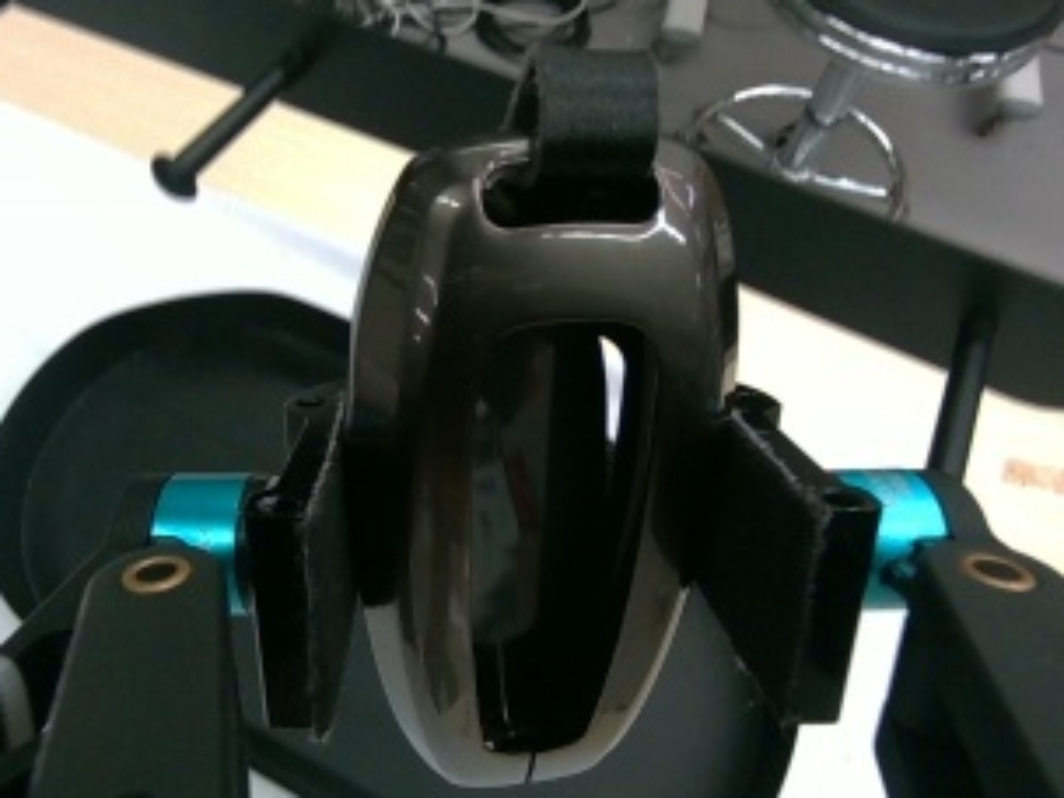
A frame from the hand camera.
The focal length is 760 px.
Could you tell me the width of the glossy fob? The true width of the glossy fob is 1.6 inches.
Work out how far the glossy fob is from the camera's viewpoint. Looking through the camera, the glossy fob is about 3.3 inches away.
